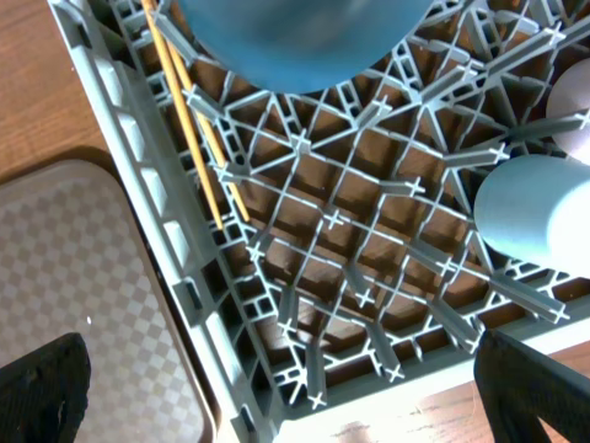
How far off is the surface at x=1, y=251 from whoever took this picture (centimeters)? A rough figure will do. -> 35
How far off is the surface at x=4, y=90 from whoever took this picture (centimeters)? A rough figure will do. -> 34
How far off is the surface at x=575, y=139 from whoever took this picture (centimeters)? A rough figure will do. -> 28
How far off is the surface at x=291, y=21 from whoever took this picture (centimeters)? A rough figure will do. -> 21
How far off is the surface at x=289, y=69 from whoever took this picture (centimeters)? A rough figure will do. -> 23
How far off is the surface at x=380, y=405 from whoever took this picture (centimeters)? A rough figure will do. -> 33
